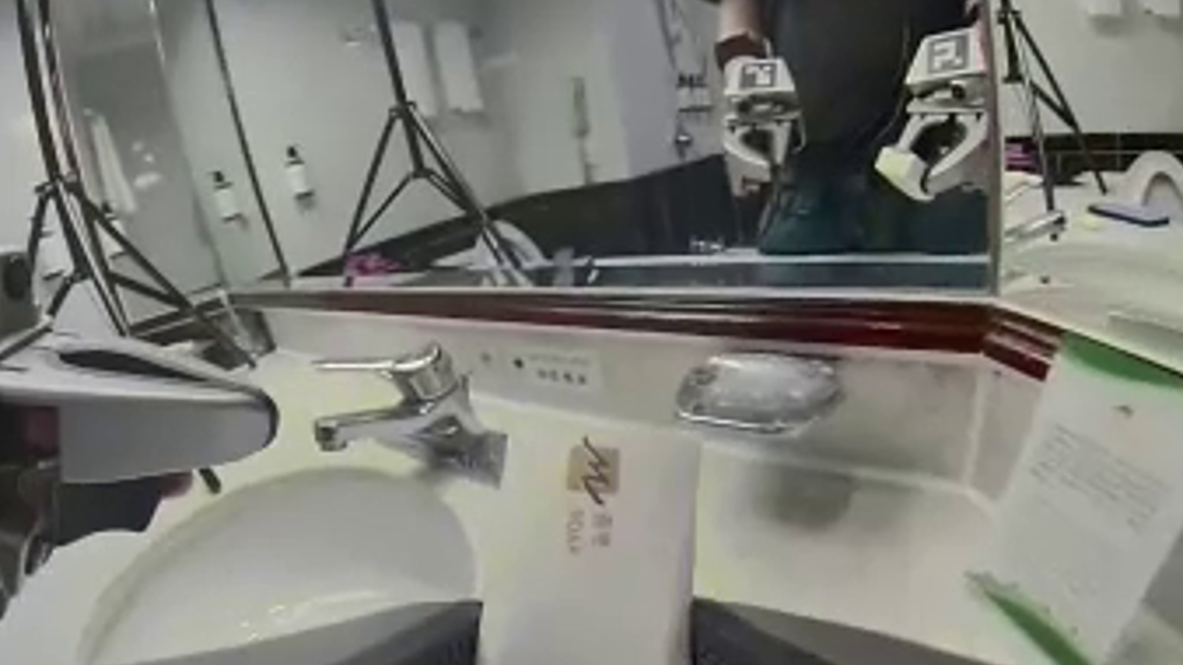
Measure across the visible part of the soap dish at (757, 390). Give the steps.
Physical size ≈ 11.0 cm
Edges: (677, 395), (841, 395)
Size in pixels = 841 − 677 = 164 px
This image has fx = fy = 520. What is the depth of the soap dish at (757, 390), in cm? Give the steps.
Distance = focal length × physical size ÷ size in pixels = 520 × 11.0 ÷ 164 = 34.9 cm
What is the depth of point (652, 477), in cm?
11.0
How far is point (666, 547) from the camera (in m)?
0.105
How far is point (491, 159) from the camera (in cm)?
217.8
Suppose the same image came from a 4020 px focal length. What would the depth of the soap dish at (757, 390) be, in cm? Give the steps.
Distance = focal length × physical size ÷ size in pixels = 4020 × 11.0 ÷ 164 = 269.6 cm
